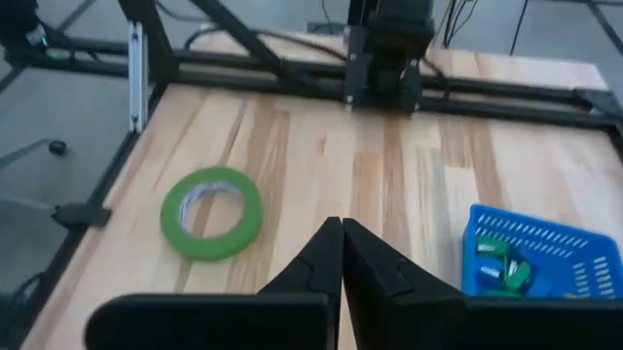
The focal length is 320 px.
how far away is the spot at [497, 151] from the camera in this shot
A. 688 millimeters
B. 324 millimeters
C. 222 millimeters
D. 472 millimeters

D. 472 millimeters

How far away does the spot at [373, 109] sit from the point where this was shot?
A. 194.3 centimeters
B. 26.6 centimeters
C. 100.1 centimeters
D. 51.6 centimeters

D. 51.6 centimeters

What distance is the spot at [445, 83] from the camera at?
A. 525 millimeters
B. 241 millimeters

A. 525 millimeters

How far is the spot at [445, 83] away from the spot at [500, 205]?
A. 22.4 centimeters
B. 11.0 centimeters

A. 22.4 centimeters

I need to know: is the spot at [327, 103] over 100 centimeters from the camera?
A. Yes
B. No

B. No

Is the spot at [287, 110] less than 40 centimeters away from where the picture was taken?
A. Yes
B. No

B. No

